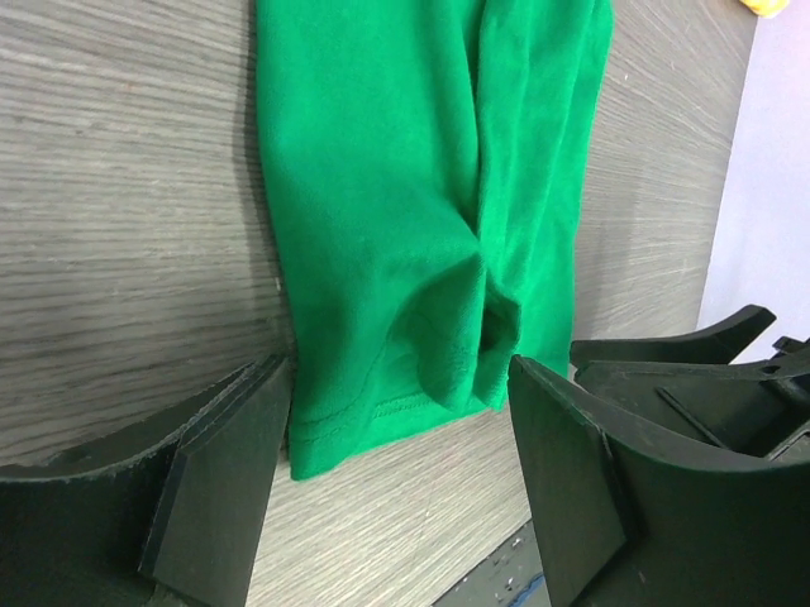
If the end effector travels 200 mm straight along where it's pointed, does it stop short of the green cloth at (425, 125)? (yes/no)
no
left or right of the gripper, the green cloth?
right
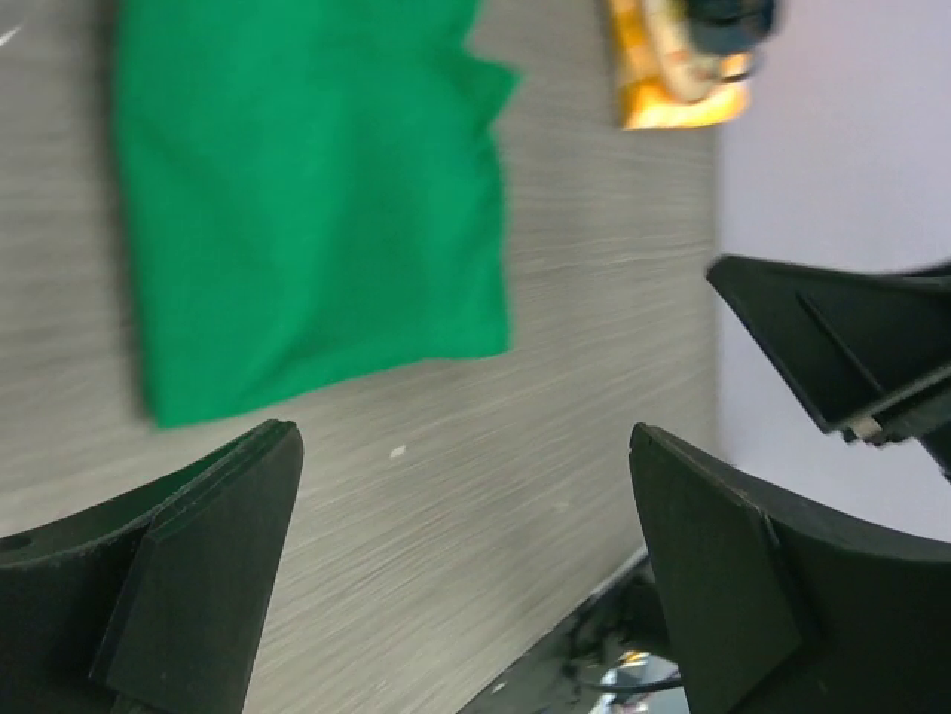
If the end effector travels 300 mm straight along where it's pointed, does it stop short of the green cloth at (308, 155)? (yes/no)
no
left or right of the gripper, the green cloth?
left
